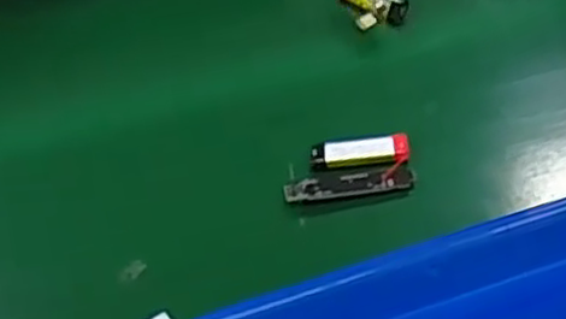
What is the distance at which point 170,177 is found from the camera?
820 mm

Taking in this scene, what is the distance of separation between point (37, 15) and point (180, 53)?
12.0cm

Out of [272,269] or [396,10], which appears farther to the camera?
[272,269]

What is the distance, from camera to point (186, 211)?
82.4 cm

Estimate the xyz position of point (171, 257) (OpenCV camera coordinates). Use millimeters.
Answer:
(-105, 93, 830)

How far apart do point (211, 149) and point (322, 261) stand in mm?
149

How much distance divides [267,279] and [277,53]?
0.698ft

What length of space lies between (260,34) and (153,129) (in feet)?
0.434

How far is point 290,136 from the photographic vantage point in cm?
80.1

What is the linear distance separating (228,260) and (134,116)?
0.521 ft

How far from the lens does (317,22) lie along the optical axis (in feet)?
2.516

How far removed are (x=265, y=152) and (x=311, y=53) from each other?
102 mm

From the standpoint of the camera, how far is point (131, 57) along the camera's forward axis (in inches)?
31.05

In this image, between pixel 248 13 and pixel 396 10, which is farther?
pixel 248 13

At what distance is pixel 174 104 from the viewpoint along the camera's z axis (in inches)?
31.68

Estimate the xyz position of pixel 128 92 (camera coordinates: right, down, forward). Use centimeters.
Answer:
(-13.7, -6.0, 79.8)

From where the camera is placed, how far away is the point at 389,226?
799mm

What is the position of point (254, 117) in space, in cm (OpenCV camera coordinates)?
(-2.5, -3.8, 80.2)

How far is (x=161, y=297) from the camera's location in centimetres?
83.0

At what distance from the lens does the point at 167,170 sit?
2.687 feet
